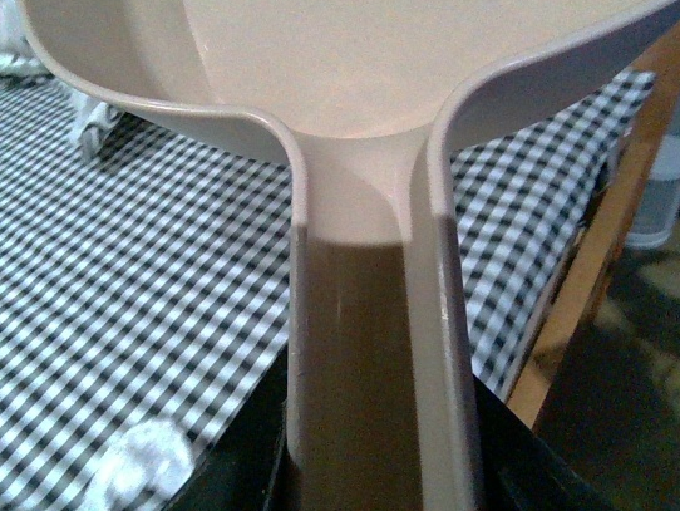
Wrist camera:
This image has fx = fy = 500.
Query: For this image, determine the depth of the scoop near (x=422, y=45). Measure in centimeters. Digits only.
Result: 17.3
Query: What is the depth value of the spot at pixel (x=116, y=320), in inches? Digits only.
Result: 16.3
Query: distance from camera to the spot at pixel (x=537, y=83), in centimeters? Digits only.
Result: 9.5
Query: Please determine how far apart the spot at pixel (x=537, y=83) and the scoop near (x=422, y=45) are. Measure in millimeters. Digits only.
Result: 89
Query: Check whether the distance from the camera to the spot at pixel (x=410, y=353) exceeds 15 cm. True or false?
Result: false
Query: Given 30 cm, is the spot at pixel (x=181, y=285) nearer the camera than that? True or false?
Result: false
